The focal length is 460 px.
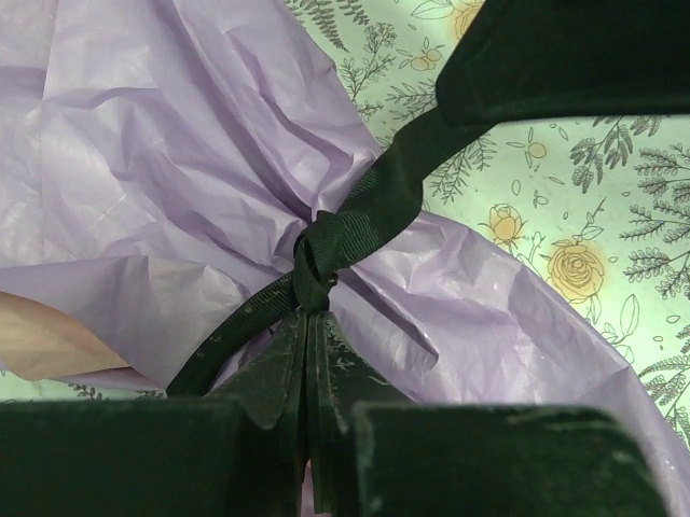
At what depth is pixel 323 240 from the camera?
13.7cm

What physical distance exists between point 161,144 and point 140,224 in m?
0.03

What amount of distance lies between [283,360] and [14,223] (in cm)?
14.0

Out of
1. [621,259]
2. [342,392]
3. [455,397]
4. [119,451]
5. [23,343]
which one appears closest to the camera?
[119,451]

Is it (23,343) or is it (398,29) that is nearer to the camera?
(23,343)

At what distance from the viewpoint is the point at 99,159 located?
17.3cm

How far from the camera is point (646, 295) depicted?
223mm

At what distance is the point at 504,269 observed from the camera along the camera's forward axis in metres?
0.17

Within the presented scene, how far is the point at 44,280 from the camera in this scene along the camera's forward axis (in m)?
0.11

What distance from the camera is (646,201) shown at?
0.785 ft

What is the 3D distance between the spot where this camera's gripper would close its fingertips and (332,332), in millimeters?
32

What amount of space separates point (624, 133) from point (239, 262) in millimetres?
215

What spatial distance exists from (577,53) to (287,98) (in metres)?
0.11

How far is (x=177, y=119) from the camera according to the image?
0.578 ft

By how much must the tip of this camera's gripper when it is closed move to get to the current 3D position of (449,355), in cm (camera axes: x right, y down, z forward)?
(4.7, 1.4, 1.6)

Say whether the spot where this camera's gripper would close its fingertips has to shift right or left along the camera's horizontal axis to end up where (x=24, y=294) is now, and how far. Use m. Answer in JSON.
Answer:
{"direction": "left", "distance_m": 0.067}

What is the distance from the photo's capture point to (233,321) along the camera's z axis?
0.14 m

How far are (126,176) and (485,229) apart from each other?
16.0 cm

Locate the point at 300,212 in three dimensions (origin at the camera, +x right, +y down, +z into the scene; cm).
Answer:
(-1.6, -1.7, 16.8)

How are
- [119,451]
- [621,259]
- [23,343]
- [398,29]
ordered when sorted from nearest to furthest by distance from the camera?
[119,451]
[23,343]
[621,259]
[398,29]

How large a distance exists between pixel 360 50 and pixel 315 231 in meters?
0.16

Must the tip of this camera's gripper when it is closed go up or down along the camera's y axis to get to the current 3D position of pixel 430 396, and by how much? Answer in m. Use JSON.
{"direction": "down", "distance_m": 0.027}

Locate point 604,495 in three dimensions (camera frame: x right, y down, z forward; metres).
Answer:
(0.016, 0.015, 0.030)

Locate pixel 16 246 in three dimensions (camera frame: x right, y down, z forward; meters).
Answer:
(-0.125, -0.005, 0.168)

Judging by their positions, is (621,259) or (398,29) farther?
(398,29)

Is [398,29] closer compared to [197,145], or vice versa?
[197,145]

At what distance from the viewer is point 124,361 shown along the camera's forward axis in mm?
132
